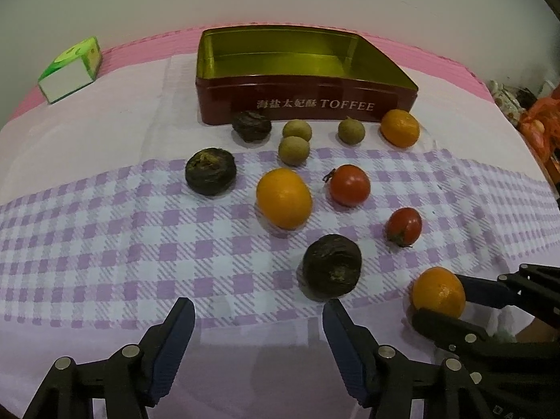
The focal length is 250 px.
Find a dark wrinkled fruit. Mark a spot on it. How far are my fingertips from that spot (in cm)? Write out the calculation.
Where the fingertips would meet: at (256, 301), depth ≈ 13.1 cm
Dark wrinkled fruit: at (210, 171), depth ≈ 16.5 cm
Forward = object depth - fingertip depth = 16.5 - 13.1 = 3.4 cm
Right of the fingertips ≈ -3.2 cm
Down from the fingertips ≈ -8.1 cm
Total distance = √(forward² + right² + down²) = √(3.4² + (-3.2)² + (-8.1)²) = 9.3 cm
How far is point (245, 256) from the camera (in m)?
0.161
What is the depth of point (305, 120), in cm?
22.2
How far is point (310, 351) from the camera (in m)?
0.136
